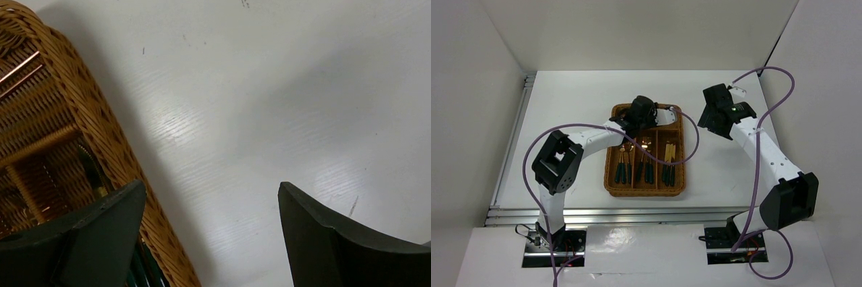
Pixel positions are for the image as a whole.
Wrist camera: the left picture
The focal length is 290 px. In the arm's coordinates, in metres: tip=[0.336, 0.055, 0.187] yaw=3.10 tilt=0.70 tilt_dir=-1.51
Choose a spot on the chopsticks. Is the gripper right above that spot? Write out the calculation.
Chopsticks: at (17, 70)
Going straight down, the gripper lands at: (229, 142)
Offset right in the image ≈ -0.229 m
Offset up in the image ≈ 0.078 m
Image right, in the arm's axes = (cos(yaw), sin(yaw)) = (cos(3.10), sin(3.10)) = (-0.999, 0.042)
Image up, in the arm's axes = (-sin(yaw), cos(yaw)) = (-0.042, -0.999)
Move = offset right · image right + offset up · image up = -0.229 · (-0.999, 0.042) + 0.078 · (-0.042, -0.999) = (0.225, -0.088) m
Target = tip + move = (0.336, 0.055) + (0.225, -0.088) = (0.561, -0.033) m
Distance to move = √(0.225² + (-0.088)²) = 0.242 m
Lined up (within 0.02 m)? 0.242 ≥ 0.02, so no
